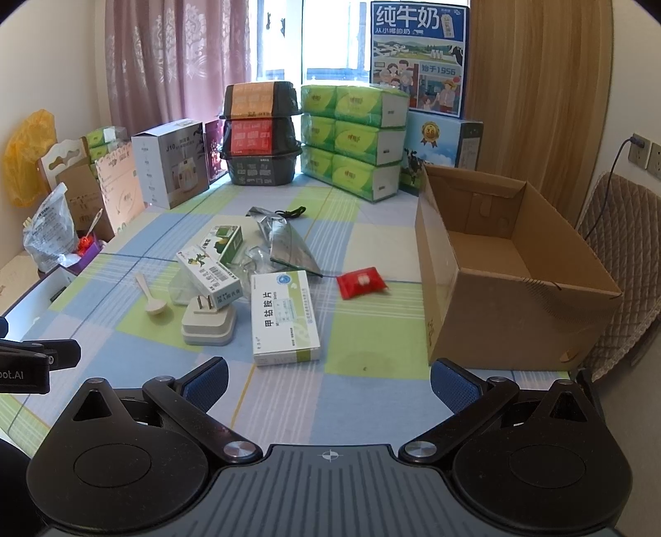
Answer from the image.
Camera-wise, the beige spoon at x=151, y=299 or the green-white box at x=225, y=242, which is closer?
beige spoon
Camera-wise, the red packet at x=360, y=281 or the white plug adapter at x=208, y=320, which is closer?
white plug adapter
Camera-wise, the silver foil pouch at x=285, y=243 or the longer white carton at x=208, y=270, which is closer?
longer white carton
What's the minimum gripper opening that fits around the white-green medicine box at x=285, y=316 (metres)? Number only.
0.072
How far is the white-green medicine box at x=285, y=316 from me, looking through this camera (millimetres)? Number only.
347
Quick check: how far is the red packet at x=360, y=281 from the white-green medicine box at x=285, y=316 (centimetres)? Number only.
12.6
